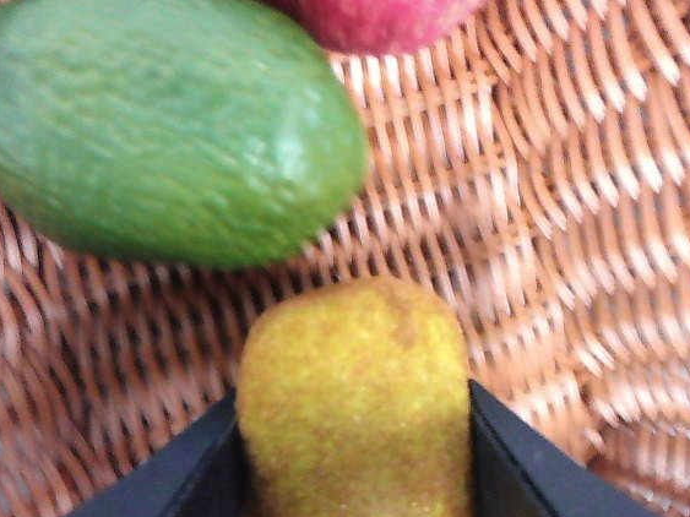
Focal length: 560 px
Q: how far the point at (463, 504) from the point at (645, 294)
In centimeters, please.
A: 7.3 cm
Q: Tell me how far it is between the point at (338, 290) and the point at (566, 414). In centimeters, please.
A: 8.9 cm
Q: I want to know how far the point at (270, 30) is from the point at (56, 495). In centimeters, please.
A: 11.7 cm
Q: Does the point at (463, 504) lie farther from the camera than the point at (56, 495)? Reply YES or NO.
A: NO
